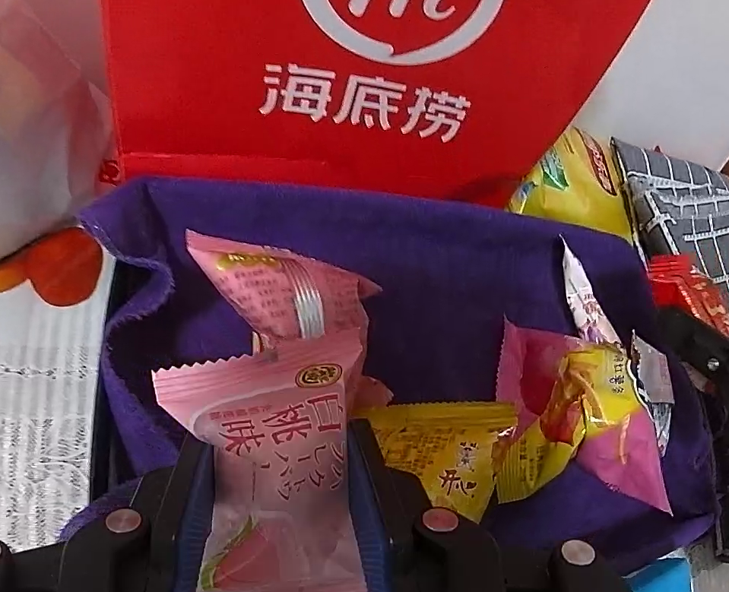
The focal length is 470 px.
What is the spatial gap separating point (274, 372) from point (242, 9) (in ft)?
0.439

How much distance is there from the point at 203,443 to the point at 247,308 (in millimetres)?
64

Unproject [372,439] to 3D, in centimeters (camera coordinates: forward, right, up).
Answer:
(10.5, 0.3, -3.3)

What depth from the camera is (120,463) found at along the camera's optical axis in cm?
14.3

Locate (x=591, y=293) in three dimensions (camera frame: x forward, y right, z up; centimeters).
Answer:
(26.3, 14.0, 0.2)

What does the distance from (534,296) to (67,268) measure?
27.0 centimetres

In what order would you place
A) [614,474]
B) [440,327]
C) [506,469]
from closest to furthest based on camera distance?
[614,474] < [506,469] < [440,327]

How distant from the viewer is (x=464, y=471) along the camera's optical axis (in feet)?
0.483

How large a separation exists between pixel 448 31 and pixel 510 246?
5.66 inches

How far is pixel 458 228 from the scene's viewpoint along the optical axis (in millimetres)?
263

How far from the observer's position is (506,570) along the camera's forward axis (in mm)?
69

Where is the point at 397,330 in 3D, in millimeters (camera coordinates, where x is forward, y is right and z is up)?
(239, 17, -18)

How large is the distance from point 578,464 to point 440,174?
159 millimetres

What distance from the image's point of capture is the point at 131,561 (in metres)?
0.061

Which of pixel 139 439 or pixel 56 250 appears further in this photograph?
pixel 56 250

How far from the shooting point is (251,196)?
0.721 feet

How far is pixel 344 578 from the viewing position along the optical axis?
0.333ft

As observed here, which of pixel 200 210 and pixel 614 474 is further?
pixel 200 210

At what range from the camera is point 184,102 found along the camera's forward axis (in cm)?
17.7

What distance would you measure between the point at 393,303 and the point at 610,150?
0.858 ft

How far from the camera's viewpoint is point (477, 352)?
0.814 feet

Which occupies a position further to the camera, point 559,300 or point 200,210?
point 559,300

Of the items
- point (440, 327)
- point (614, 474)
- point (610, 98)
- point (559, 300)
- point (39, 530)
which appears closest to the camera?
point (39, 530)
